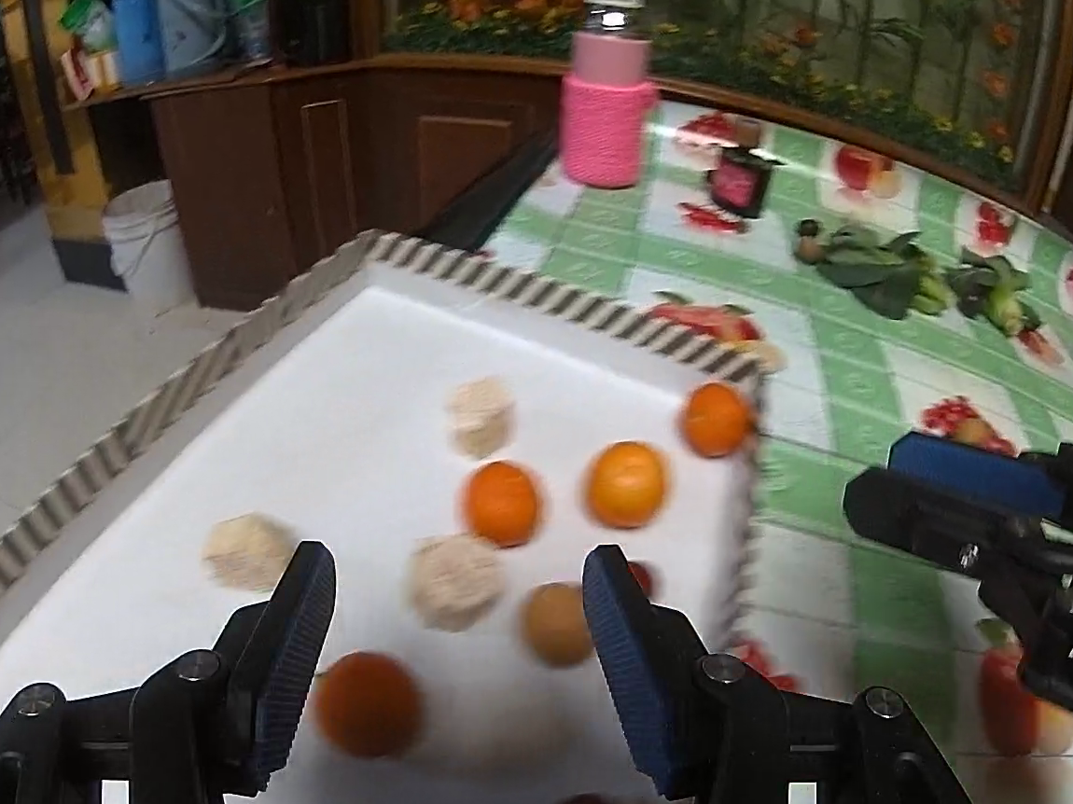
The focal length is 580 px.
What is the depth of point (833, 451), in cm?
25.7
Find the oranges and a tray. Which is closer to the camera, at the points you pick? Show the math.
Oranges: at (504, 505), depth ≈ 20.0 cm
Tray: at (91, 465), depth ≈ 17.9 cm
Depths: 17.9 < 20.0
Answer: tray
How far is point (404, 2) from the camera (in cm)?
115.9
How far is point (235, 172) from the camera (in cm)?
134.7
